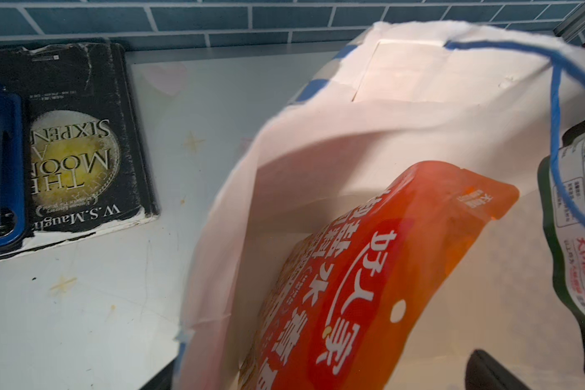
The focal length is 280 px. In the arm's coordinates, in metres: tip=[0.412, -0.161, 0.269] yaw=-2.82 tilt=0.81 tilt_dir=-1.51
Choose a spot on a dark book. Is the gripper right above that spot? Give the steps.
Dark book: at (89, 184)
Going straight down, the gripper lands at: (275, 311)
Error right in the image ≈ -0.205 m
Error up in the image ≈ 0.123 m
Image right, in the arm's axes = (cos(yaw), sin(yaw)) = (cos(-2.82), sin(-2.82)) = (-0.949, -0.316)
Image up, in the arm's axes = (-sin(yaw), cos(yaw)) = (0.316, -0.949)
Move = error right × image right + error up × image up = -0.205 × (-0.949, -0.316) + 0.123 × (0.316, -0.949) = (0.233, -0.052) m
Target = tip + move = (0.412, -0.161) + (0.233, -0.052) = (0.645, -0.213) m
Length of the move = √(0.233² + (-0.052)²) = 0.239 m
Lined up (within 0.02 m)? 0.239 ≥ 0.02, so no
